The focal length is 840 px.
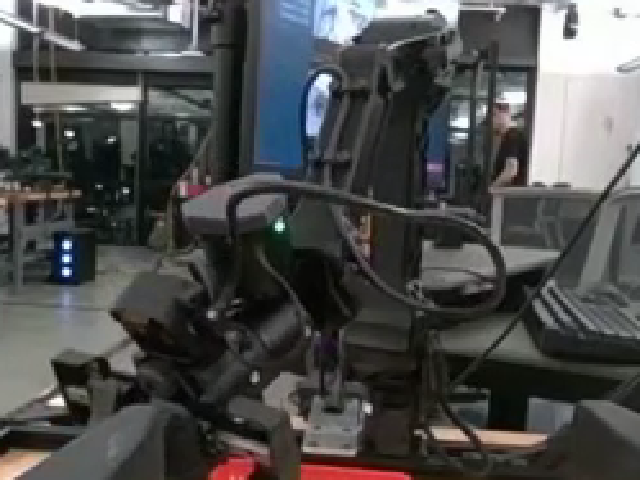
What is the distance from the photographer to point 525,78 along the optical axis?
16.543 ft

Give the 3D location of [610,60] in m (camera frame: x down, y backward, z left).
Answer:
(-1.058, -5.058, -1.711)

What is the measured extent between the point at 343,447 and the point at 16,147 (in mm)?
5376

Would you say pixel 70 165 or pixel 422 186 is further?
pixel 70 165

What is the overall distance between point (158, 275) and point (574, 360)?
2.163 feet

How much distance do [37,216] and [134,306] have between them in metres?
5.638

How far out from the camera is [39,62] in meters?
5.751

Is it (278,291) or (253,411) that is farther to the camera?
(278,291)

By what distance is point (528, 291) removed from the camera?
1.384 m

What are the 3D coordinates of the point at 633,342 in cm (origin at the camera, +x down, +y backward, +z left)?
(12.0, -97.2, -36.1)

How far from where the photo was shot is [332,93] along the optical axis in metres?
0.667

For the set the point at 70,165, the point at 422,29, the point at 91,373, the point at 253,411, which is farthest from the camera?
the point at 70,165

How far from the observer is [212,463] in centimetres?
47.4

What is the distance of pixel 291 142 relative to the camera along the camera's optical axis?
1241mm

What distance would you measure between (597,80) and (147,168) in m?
2.974

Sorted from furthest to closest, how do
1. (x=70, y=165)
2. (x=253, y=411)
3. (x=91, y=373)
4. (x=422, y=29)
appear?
1. (x=70, y=165)
2. (x=422, y=29)
3. (x=91, y=373)
4. (x=253, y=411)

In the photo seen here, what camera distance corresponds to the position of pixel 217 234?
504 mm

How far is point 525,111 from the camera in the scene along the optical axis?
16.557 ft

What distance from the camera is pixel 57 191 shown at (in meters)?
5.560

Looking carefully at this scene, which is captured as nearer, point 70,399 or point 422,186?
point 70,399

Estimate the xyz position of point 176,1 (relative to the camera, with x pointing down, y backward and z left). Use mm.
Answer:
(-1606, -5679, 979)

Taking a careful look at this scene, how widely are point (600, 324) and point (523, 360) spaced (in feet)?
0.345

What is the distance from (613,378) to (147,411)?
3.090ft
